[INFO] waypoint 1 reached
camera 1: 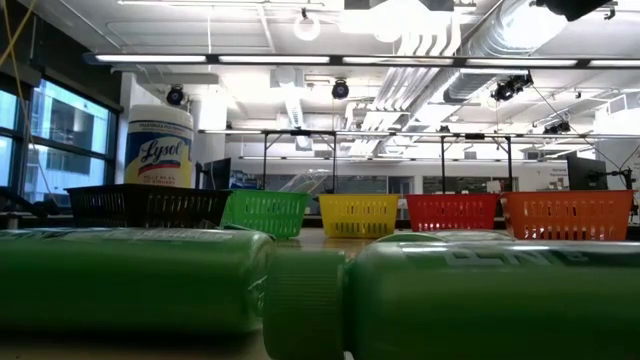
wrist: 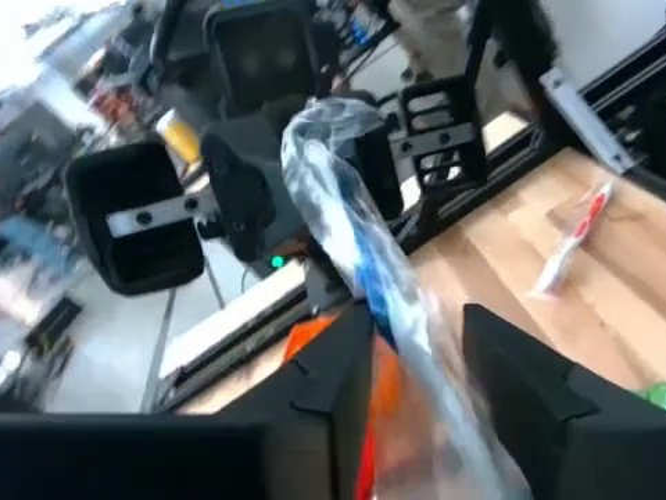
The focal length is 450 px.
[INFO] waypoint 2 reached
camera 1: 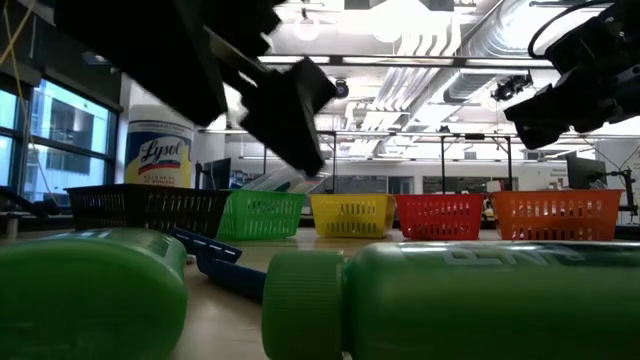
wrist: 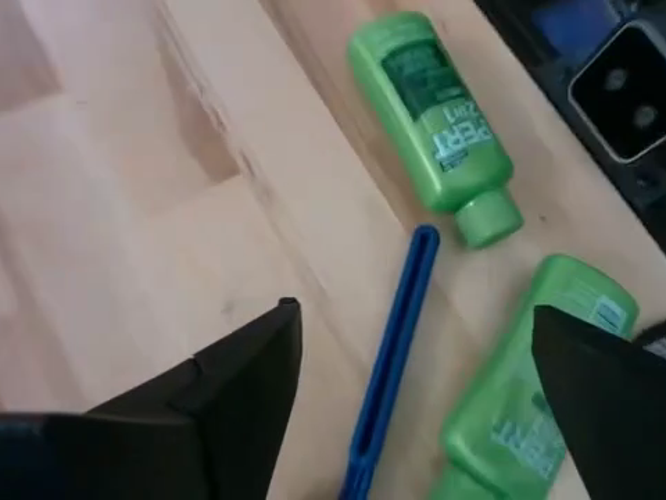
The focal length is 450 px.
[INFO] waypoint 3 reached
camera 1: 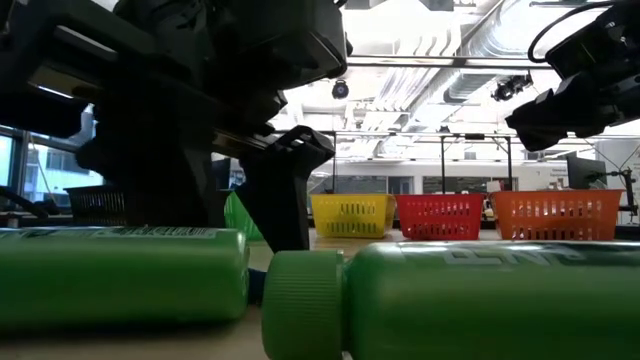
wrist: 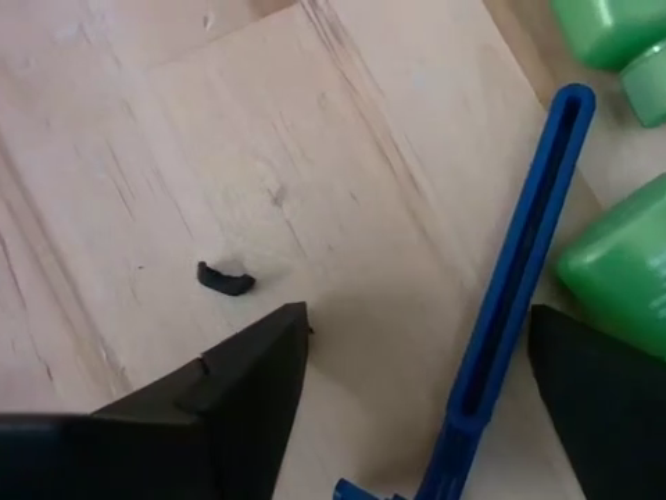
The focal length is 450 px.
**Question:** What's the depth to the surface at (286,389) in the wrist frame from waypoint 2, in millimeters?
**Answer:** 92 mm

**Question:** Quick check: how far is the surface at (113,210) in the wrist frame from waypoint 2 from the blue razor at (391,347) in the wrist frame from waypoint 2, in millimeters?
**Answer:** 116 mm

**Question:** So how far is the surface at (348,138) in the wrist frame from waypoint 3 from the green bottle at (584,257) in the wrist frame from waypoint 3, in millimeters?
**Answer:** 53 mm

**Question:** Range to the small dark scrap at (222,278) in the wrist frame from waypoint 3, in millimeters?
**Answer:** 93 mm

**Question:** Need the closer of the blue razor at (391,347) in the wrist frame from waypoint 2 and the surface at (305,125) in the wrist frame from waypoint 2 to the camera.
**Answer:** the blue razor at (391,347) in the wrist frame from waypoint 2

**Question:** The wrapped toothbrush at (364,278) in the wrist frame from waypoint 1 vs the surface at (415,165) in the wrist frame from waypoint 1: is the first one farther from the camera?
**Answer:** no

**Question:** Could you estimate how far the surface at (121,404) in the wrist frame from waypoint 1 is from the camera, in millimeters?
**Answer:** 2957 mm

